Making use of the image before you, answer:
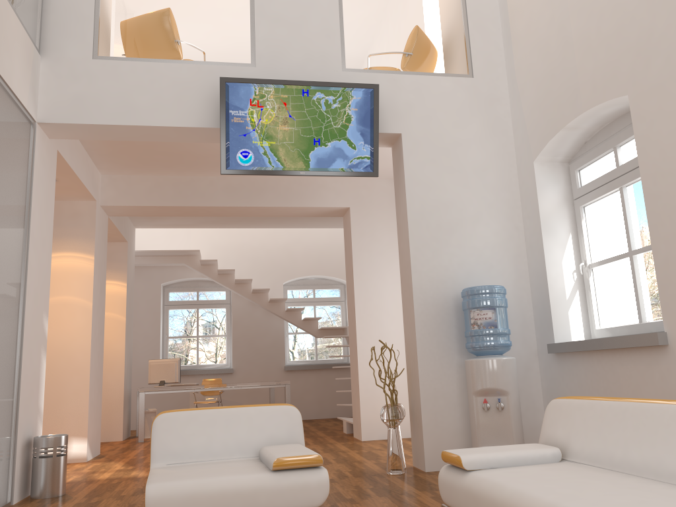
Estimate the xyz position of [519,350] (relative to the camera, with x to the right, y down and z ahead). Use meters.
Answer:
(1.61, 0.87, 5.21)

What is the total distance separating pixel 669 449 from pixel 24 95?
484 cm

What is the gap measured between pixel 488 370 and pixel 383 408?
0.93 metres

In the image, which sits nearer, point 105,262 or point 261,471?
point 261,471

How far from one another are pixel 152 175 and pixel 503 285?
456 centimetres

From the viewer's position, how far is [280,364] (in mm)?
11100

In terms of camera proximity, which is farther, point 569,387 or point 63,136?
point 63,136

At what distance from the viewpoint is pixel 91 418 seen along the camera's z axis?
6689 mm

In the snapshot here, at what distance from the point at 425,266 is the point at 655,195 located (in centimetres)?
198

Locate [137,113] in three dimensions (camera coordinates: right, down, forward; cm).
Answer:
(-172, -120, 504)

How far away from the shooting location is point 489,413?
4661mm

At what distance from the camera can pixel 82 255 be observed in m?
6.88

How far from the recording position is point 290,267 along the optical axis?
37.8 ft

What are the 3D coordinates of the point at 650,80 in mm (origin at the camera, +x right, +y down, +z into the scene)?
(2033, -1127, 3808)

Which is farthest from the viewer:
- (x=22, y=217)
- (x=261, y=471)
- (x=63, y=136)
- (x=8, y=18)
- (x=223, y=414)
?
(x=63, y=136)

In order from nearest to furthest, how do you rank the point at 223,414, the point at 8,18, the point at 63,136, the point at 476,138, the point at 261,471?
the point at 261,471 < the point at 223,414 < the point at 8,18 < the point at 63,136 < the point at 476,138

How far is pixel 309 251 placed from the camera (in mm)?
11651

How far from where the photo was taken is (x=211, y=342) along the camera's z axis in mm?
12991

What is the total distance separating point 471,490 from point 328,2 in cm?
461

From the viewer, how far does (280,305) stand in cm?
1066

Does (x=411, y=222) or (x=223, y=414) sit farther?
(x=411, y=222)

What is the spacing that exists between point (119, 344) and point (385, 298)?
4.20 metres

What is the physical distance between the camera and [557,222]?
5.20 metres
